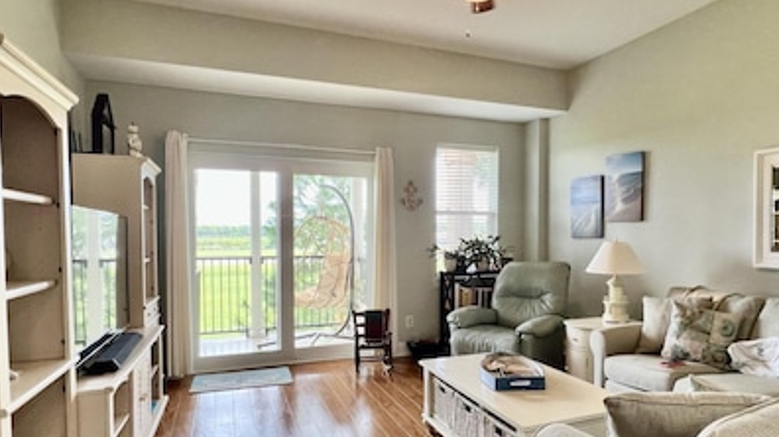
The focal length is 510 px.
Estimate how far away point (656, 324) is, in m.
3.543
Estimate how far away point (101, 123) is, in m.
3.348
